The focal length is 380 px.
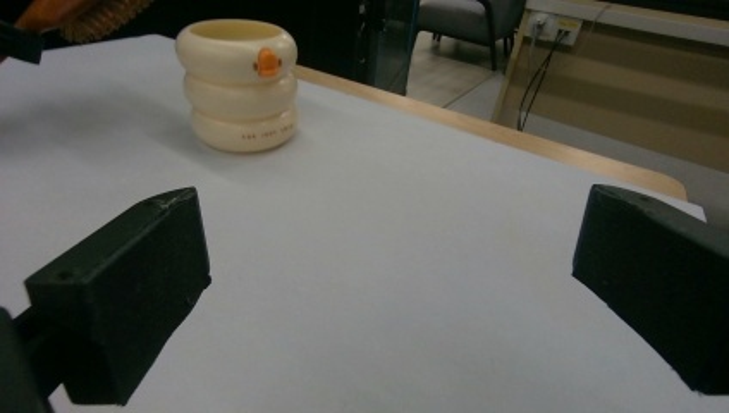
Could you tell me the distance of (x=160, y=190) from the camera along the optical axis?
0.296m

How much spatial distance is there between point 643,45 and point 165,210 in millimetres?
1555

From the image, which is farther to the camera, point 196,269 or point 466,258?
point 466,258

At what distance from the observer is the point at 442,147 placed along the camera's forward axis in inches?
15.76

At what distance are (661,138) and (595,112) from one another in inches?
8.66

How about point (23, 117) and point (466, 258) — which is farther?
point (23, 117)

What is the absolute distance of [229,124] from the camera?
0.331m

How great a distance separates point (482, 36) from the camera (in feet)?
10.412

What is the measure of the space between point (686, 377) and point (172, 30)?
1619mm

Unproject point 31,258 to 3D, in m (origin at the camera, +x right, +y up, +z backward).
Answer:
(-0.205, -0.033, -0.229)

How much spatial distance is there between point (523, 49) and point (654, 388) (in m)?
1.454

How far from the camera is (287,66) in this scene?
1.065 ft

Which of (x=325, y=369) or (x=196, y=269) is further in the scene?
(x=325, y=369)

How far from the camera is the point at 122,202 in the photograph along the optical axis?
28.0 centimetres

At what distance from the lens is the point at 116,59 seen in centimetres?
52.6

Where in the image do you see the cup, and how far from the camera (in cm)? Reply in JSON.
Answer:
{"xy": [239, 81], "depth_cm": 30.7}

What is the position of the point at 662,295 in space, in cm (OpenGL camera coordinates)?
(5.7, -1.7, -7.1)

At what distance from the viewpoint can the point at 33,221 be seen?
10.04 inches
